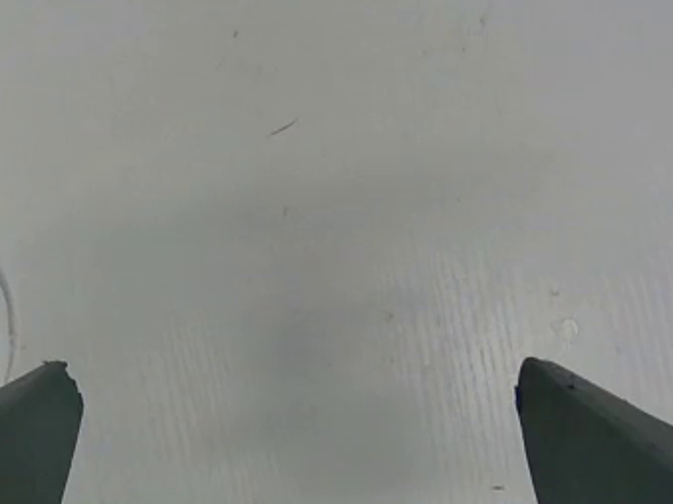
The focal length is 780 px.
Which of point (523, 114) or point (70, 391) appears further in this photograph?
point (523, 114)

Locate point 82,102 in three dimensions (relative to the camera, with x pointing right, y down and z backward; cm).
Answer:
(-11.3, -6.7, -34.2)

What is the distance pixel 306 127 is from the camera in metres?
0.343

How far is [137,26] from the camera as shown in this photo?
34.7cm

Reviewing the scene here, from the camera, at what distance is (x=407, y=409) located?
32.9cm

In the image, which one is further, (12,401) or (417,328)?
(417,328)

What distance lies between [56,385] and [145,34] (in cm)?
24.7

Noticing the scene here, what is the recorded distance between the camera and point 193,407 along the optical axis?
0.327 metres

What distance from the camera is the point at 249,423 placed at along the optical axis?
0.327m

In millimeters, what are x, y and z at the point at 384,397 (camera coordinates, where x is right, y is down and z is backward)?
(20, 62, -330)

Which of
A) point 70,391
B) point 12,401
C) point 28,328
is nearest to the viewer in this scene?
point 12,401

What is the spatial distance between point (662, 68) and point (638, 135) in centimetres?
3.3

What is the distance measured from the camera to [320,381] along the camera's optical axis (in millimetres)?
330

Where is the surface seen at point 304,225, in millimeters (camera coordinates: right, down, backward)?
(-14, -12, -338)

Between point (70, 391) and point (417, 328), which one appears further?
point (417, 328)

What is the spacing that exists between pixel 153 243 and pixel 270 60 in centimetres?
9.6

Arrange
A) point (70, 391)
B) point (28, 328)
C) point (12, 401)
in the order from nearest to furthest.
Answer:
point (12, 401), point (70, 391), point (28, 328)

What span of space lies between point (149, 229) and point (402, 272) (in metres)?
0.111

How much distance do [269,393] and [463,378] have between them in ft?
0.273

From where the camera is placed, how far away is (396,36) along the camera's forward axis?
34.9 centimetres

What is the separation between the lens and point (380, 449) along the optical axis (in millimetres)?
327

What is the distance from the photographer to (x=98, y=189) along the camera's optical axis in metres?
0.338

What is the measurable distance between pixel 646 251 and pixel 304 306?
150 millimetres
